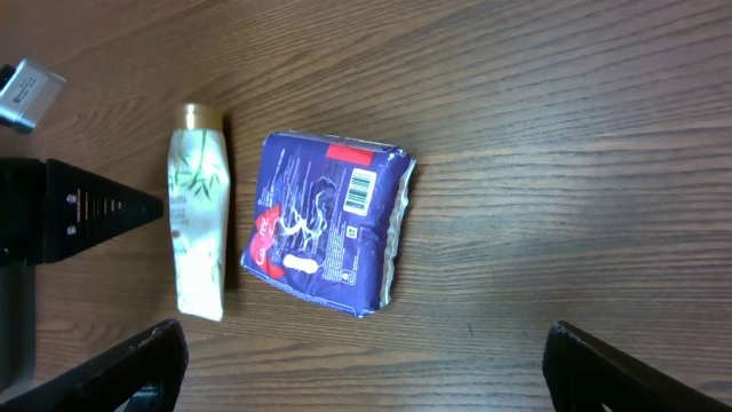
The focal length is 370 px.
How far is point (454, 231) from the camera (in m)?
0.304
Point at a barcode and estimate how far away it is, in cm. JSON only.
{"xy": [361, 183], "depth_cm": 27.7}
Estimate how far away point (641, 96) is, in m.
0.257
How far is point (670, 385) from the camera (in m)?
0.062
